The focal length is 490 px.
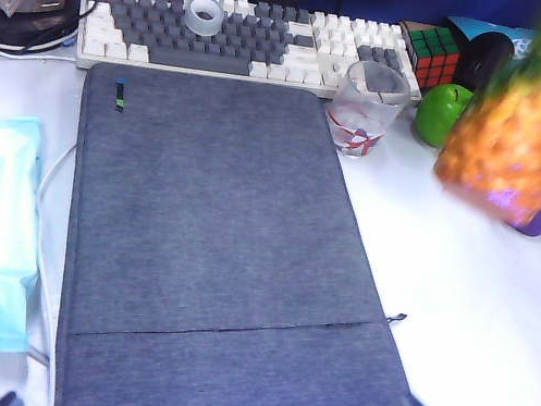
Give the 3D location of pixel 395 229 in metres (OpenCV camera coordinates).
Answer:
(0.141, 0.029, 0.561)

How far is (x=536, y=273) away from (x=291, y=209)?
0.308 metres

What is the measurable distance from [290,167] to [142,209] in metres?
0.170

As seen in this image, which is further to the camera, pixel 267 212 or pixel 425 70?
pixel 425 70

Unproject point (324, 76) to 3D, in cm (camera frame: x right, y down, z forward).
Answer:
(6.9, -16.1, 63.1)

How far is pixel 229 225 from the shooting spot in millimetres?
466

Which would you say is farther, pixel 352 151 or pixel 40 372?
pixel 352 151

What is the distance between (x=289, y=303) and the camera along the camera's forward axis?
1.428 ft

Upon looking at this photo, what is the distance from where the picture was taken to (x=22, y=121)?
0.446m

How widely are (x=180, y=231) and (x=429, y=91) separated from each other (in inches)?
16.14

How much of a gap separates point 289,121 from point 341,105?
0.066m

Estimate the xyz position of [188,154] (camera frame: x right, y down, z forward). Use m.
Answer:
(-0.083, -0.050, 0.501)

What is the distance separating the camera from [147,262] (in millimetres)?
414

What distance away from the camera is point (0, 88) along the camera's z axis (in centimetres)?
50.8

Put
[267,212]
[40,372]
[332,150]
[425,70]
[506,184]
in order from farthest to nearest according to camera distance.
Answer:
1. [425,70]
2. [332,150]
3. [267,212]
4. [506,184]
5. [40,372]

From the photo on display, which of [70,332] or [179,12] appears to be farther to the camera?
[179,12]

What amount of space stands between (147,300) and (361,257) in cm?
21.2

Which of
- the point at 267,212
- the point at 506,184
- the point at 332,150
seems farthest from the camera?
the point at 332,150

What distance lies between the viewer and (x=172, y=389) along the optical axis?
0.356m

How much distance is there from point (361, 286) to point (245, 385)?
151 millimetres

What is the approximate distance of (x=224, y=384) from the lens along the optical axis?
0.371 metres

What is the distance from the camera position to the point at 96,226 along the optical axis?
42.0 centimetres

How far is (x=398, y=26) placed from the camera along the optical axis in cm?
72.6
